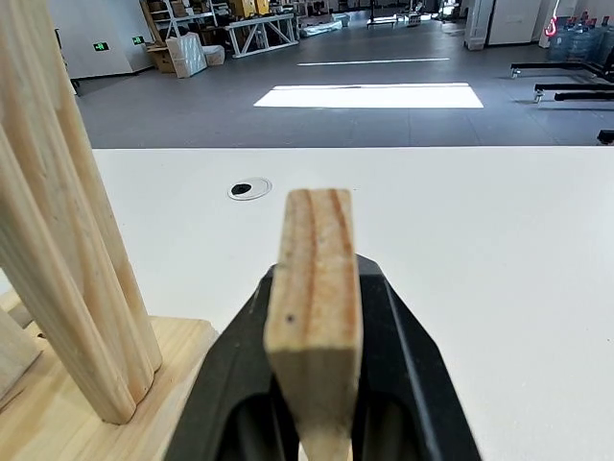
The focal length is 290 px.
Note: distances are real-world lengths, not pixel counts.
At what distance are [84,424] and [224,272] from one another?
147 mm

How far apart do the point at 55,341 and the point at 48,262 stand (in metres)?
0.043

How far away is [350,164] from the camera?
1.381ft

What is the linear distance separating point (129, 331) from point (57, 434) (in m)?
0.080

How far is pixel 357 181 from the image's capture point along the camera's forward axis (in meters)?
0.387

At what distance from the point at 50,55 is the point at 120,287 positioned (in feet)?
0.299

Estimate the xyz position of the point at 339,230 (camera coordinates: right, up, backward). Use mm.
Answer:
(5, 4, -71)

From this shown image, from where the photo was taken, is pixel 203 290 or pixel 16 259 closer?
pixel 16 259

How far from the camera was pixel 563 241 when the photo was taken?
0.883ft

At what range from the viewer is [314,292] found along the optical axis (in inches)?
2.46

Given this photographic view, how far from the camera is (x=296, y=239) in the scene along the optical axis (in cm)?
7.0

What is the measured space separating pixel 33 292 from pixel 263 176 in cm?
34.1

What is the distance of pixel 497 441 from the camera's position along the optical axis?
161mm

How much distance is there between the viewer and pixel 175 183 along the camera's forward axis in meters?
0.430

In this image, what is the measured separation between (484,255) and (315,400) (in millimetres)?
254

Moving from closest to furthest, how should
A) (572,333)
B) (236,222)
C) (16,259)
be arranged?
(16,259)
(572,333)
(236,222)

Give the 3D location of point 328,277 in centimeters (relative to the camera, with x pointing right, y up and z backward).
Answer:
(0.2, -0.7, -6.4)

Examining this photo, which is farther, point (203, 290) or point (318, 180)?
point (318, 180)

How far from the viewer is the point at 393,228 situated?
0.307m

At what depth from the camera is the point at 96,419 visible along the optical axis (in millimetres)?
161

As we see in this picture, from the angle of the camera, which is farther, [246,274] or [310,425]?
[246,274]

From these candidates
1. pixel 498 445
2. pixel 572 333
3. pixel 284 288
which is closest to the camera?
pixel 284 288

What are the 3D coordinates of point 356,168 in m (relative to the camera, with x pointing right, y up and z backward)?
(0.052, 0.108, -0.412)
